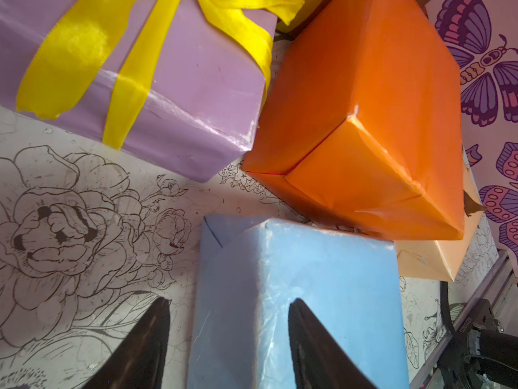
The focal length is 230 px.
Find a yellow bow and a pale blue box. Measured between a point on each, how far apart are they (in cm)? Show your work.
Yellow bow: pixel (78, 44), depth ≈ 9.0 cm
Pale blue box: pixel (267, 261), depth ≈ 11.2 cm
Gap in the image plane ≈ 11.8 cm
Depth gap = 11.2 - 9.0 = 2.2 cm
Total distance = √(gap in the image plane² + depth gap²) = √(11.8² + 2.2²) = 12.0 cm
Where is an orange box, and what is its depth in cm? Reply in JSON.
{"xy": [357, 151], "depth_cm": 13.2}
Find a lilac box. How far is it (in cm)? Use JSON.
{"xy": [193, 130], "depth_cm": 11.6}
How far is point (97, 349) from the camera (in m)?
0.138
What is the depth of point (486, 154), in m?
0.515
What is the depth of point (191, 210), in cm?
18.2
